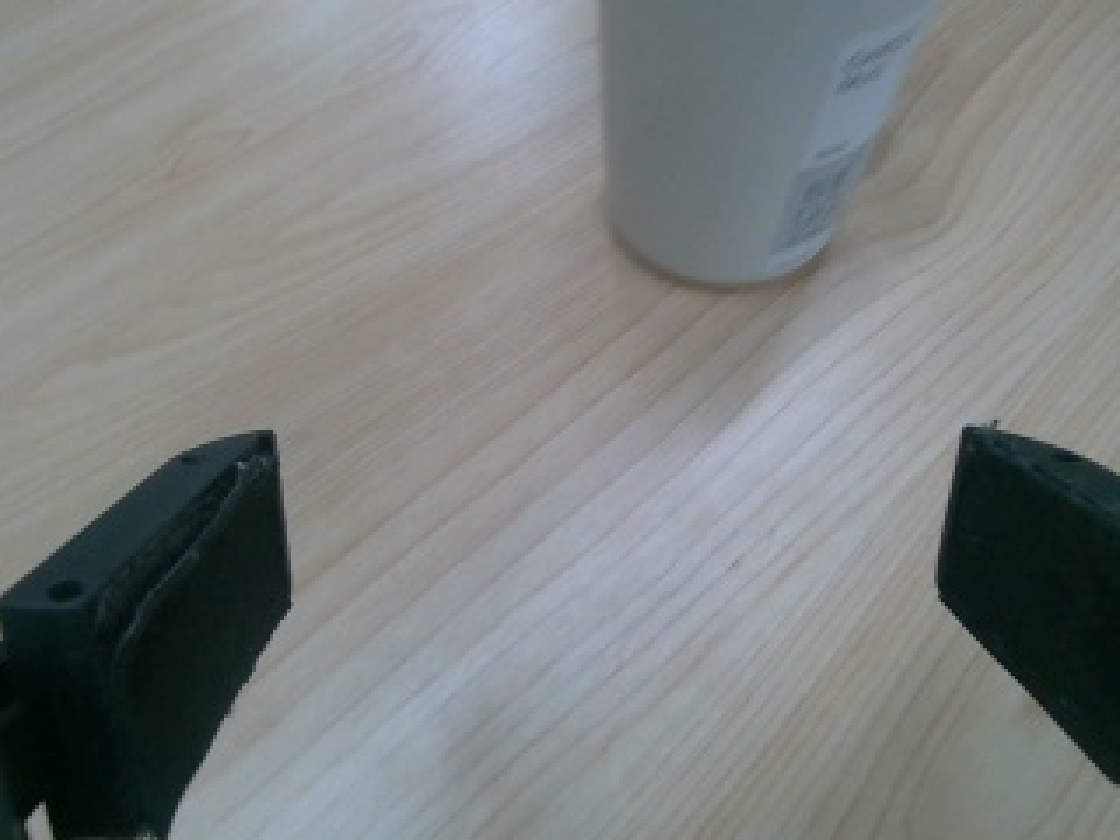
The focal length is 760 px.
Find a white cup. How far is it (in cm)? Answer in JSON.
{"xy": [750, 82], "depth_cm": 15.6}
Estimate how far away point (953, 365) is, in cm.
20.3
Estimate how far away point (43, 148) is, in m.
0.268
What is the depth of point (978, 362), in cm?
20.3
